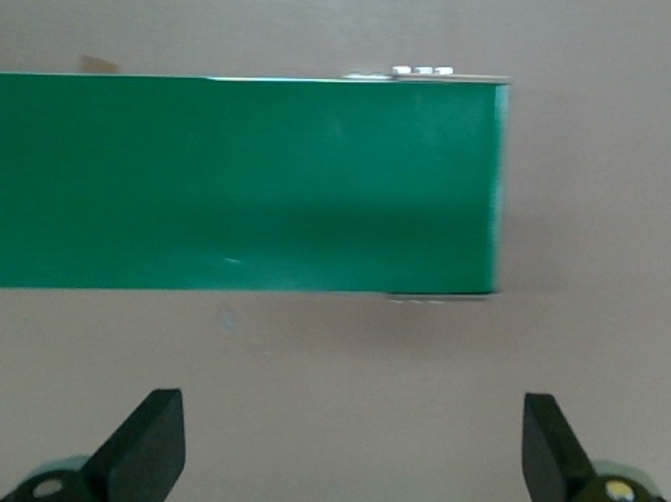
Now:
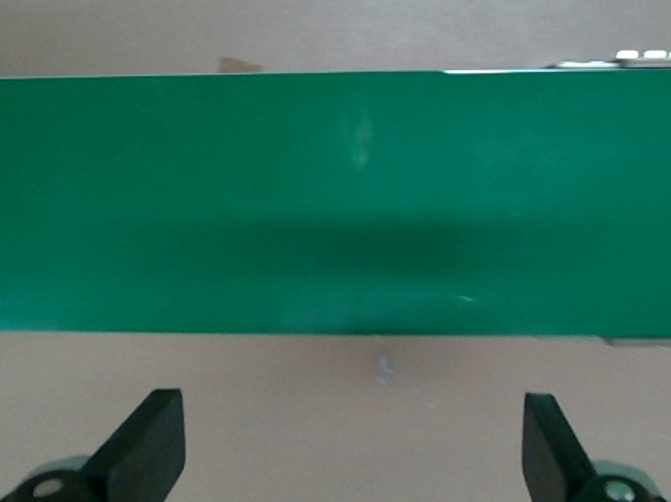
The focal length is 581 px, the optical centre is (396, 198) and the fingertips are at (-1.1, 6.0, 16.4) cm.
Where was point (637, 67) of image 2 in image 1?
[407, 81]
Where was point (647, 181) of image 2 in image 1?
[418, 171]
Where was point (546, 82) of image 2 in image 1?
[337, 90]
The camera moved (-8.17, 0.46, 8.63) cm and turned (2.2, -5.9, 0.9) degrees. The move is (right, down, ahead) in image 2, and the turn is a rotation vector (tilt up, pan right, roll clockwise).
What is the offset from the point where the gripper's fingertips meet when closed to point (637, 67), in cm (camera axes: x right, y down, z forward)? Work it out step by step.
Match in image 1: (407, 81)
Lens distortion: small
Corrected for the turn = (407, 81) rotated by (-2.2, 5.9, -0.9) degrees = (465, 103)
Shift in x = 465 − 637 = -172 px
Pixels from centre = 465 − 396 = 69 px
Depth = (focal length × move right − pixels from centre × move ahead) ÷ shift = (581 × (-8.17) − 69 × 8.63) ÷ (-172) = (-4746.77 − 595.47) ÷ (-172) = -5342.24 ÷ (-172) = 31.1 cm
Right of the camera = (x − centre x) × depth ÷ focal length = (637 − 396) × 31.1 ÷ 581 = 12.9 cm
Down from the camera = (y − centre y) × depth ÷ focal length = (67 − 198) × 31.1 ÷ 581 = -7.0 cm
Offset = (right, down, depth) − fingertips = (12.9, -7.0, 31.1) − (-1.1, 6.0, 16.4) = (14.0, -13.0, 14.7) cm
Between the fingers? no
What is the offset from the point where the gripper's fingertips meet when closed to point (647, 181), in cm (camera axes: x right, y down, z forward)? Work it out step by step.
Match in image 1: (418, 171)
Lens distortion: small
Corrected for the turn = (418, 171) rotated by (-2.2, 5.9, -0.9) degrees = (478, 192)
Shift in x = 478 − 647 = -169 px
Pixels from centre = 478 − 396 = 82 px
Depth = (focal length × move right − pixels from centre × move ahead) ÷ shift = (581 × (-8.17) − 82 × 8.63) ÷ (-169) = (-4746.77 − 707.66) ÷ (-169) = -5454.43 ÷ (-169) = 32.3 cm
Right of the camera ≈ 14.1 cm
Down from the camera ≈ -0.9 cm
Offset = (right, down, depth) − fingertips = (14.1, -0.9, 32.3) − (-1.1, 6.0, 16.4) = (15.2, -6.9, 15.9) cm
Between the fingers? no
